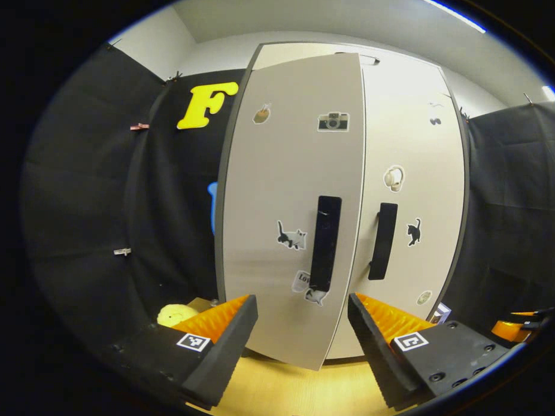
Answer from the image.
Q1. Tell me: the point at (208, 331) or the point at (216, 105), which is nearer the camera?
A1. the point at (208, 331)

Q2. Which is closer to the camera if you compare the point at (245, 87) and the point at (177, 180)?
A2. the point at (245, 87)

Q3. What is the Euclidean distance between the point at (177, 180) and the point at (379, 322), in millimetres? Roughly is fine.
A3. about 926 millimetres

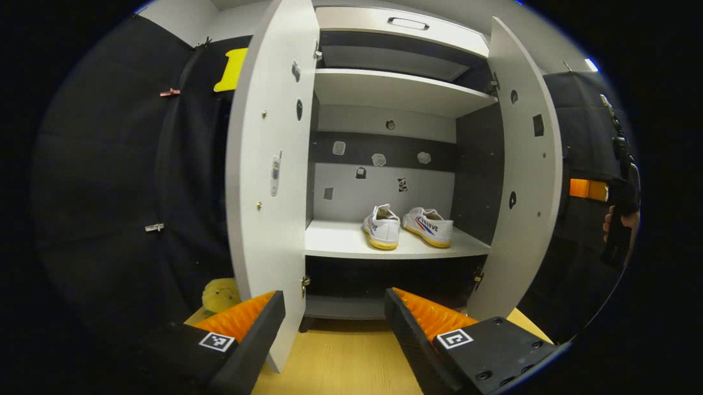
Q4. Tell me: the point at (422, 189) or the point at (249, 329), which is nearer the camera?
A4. the point at (249, 329)

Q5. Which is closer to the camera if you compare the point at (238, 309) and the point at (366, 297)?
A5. the point at (238, 309)

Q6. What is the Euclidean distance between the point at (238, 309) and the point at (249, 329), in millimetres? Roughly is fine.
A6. about 25 millimetres

